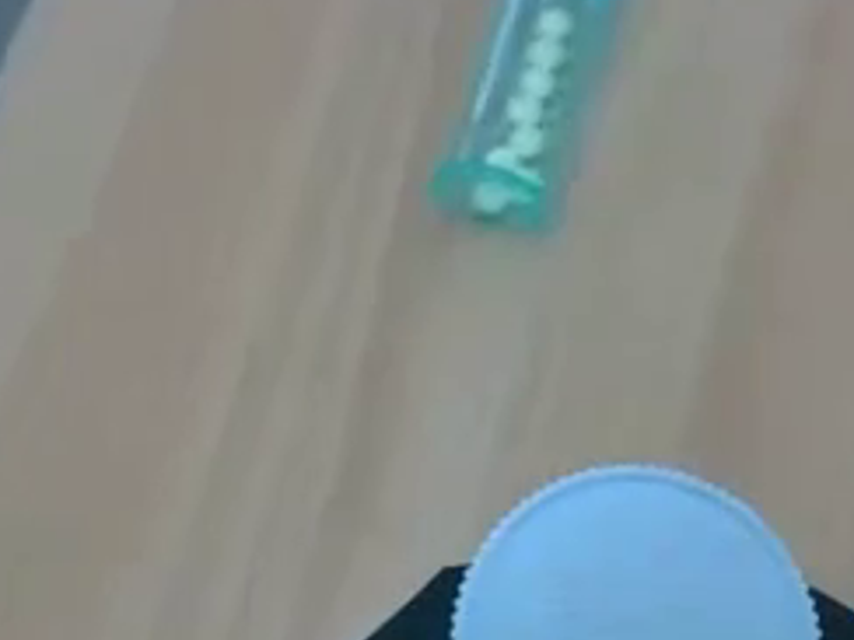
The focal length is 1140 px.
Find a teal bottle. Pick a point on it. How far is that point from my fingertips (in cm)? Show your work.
Where the fingertips would meet: at (600, 621), depth ≈ 11.0 cm
Teal bottle: at (537, 99), depth ≈ 21.5 cm
Ahead = object depth − fingertip depth = 21.5 − 11.0 = 10.5 cm
Right of the fingertips ≈ -0.2 cm
Down from the fingertips ≈ -8.0 cm
Straight-line distance = √(ahead² + right² + down²) = √(10.5² + (-0.2)² + (-8.0)²) = 13.2 cm
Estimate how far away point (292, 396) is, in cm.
20.4
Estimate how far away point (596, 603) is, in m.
0.081
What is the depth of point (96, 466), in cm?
20.1
